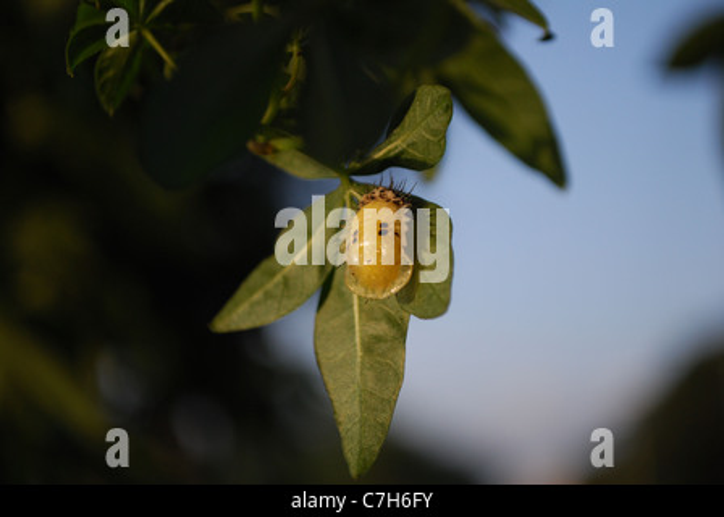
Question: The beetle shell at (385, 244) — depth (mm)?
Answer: About 68 millimeters

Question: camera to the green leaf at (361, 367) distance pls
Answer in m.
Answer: About 0.069 meters

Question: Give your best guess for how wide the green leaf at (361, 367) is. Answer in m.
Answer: About 0.005 meters

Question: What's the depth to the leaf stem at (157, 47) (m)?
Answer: About 0.075 meters

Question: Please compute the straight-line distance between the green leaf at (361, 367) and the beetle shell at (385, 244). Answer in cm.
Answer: About 0.8 centimeters

